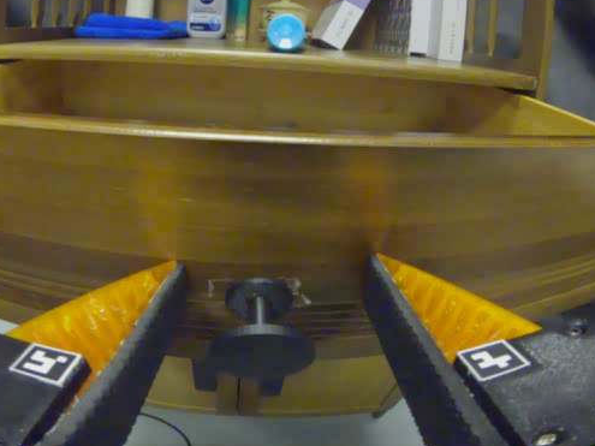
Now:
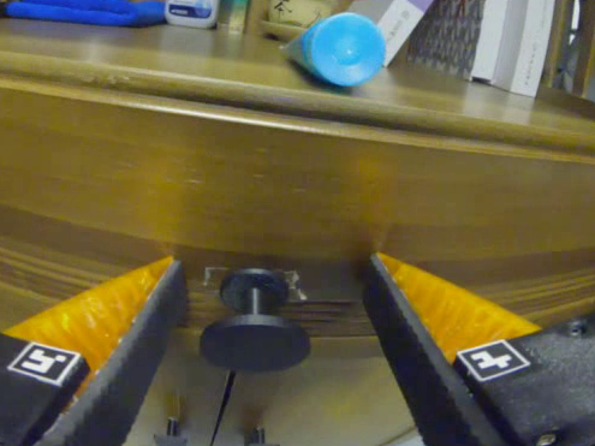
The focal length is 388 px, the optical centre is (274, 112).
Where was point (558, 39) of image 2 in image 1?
[473, 16]
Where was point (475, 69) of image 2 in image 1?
[411, 46]
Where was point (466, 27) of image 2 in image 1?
[405, 17]
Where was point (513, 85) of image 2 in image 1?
[441, 55]
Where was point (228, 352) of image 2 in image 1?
on the gripper
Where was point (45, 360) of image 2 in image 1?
on the gripper
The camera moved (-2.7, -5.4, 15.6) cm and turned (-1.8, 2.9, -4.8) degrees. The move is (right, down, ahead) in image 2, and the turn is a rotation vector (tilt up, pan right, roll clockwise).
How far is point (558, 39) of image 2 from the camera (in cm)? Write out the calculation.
Same point in image 1: (473, 16)
Lens distortion: too large to triangulate
Depth by eye ≈ 28.8 cm
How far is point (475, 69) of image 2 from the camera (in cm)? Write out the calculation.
Same point in image 1: (411, 46)
Lens distortion: too large to triangulate
Depth by eye ≈ 32.9 cm
